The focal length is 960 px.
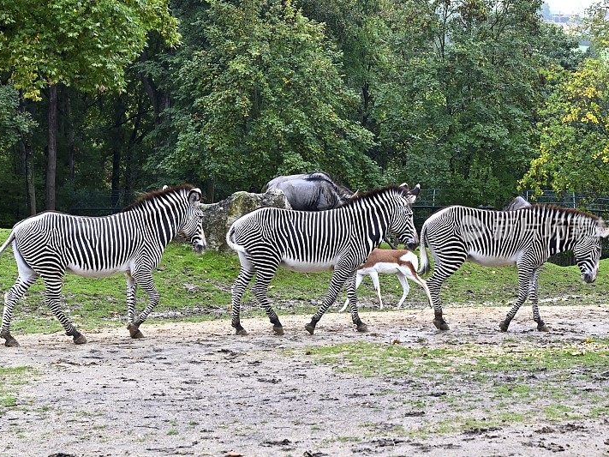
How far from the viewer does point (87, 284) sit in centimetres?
2042

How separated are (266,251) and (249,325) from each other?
1.79 meters

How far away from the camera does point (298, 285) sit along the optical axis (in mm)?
23032

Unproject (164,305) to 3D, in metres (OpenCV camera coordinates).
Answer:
(-2.91, 1.61, 19.95)

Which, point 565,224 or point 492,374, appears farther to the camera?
point 565,224

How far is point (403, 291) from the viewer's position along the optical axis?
23.2m

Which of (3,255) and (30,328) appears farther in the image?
(3,255)

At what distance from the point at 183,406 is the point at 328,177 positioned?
49.9 ft

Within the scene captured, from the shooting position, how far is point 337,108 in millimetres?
38684

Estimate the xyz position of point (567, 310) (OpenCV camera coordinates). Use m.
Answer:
(5.40, 1.69, 19.61)

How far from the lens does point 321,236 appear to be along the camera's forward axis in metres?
16.0

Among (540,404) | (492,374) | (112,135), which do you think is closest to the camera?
(540,404)

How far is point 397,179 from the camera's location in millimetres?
41175

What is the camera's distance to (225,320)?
1824 centimetres

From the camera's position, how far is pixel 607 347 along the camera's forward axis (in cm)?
1385

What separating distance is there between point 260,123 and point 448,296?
14.1 meters

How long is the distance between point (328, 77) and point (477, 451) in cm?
3057

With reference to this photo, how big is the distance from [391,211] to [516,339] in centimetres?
318

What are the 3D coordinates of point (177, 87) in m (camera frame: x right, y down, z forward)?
(-5.55, -6.15, 41.89)

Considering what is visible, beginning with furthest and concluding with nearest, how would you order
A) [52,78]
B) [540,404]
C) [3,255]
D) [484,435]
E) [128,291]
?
[52,78], [3,255], [128,291], [540,404], [484,435]

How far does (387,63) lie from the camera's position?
44707 mm

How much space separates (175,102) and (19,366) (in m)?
34.6

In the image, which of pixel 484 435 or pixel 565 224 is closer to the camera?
pixel 484 435
